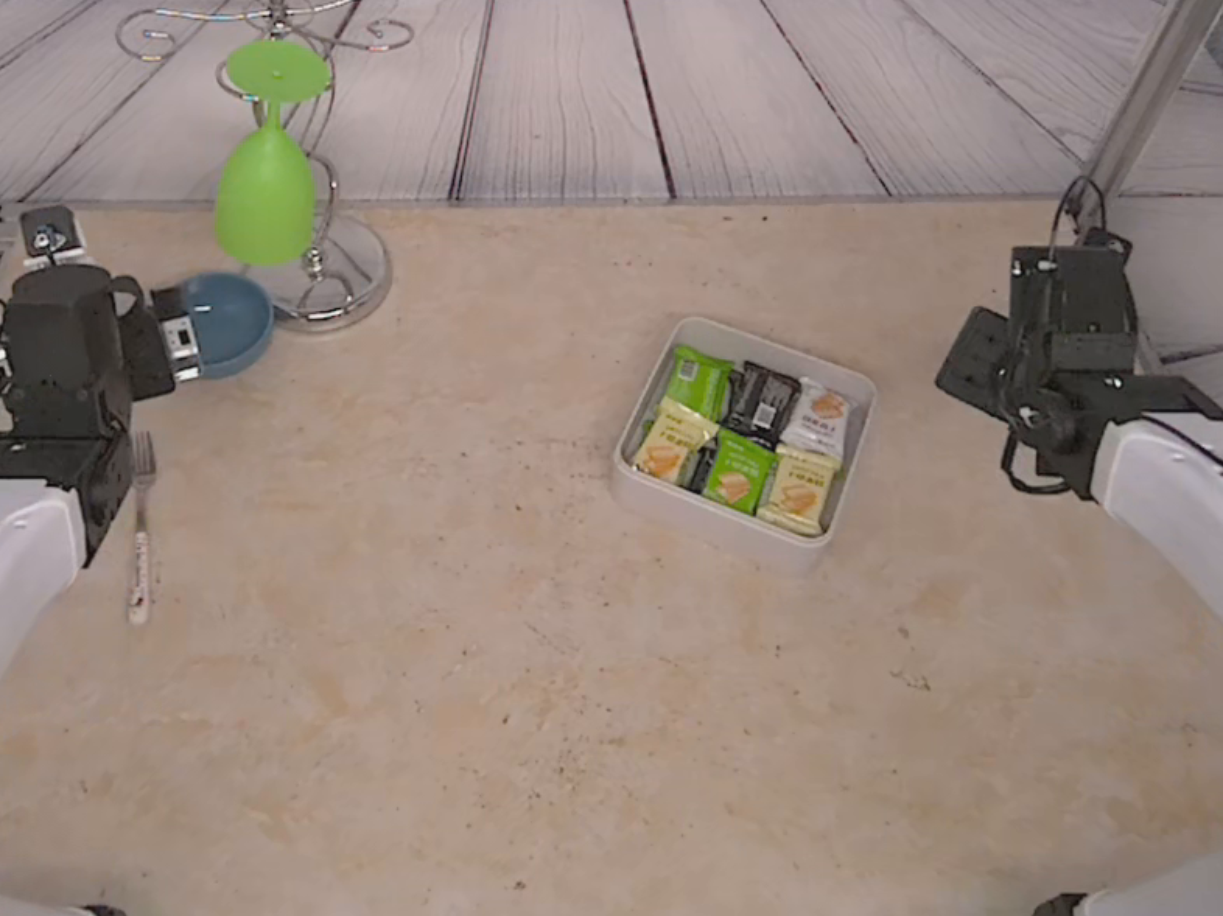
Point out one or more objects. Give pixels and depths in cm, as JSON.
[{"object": "silver wire glass rack", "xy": [335, 285], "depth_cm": 119.5}, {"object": "green plastic wine glass", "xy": [263, 206], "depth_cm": 91.6}]
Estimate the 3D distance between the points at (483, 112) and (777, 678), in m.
0.600
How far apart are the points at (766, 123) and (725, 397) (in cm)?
30.8
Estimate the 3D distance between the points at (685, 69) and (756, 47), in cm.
7.0
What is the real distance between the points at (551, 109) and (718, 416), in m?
0.358
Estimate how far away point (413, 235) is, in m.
1.217
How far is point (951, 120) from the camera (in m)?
1.203
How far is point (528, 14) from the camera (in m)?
1.101
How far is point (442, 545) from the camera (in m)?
0.983
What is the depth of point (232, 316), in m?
1.109
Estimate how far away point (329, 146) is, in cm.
121.9
